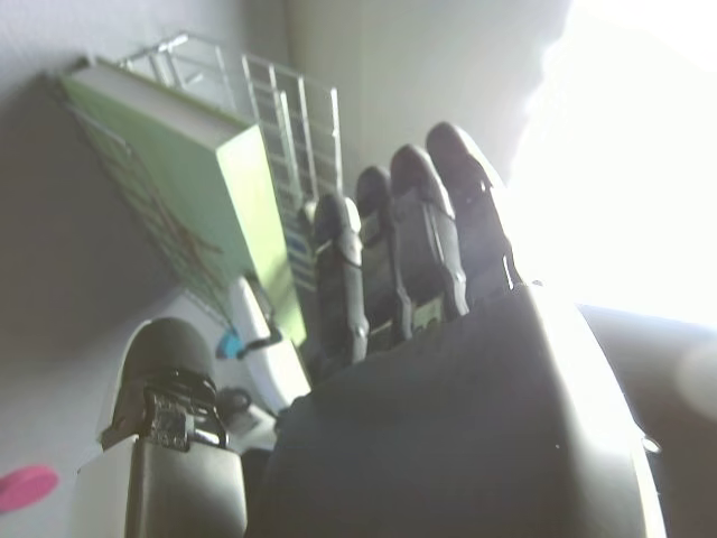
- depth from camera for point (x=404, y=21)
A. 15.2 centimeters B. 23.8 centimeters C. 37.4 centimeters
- C
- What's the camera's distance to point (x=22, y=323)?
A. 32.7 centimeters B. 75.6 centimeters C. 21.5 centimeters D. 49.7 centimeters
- A
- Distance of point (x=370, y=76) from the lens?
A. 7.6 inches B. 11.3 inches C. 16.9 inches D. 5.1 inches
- C
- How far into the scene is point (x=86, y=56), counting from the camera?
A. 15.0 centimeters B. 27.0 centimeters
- B
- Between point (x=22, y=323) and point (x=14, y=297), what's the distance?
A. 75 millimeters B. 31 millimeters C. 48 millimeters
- B
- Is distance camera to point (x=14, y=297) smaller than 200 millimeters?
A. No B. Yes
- A
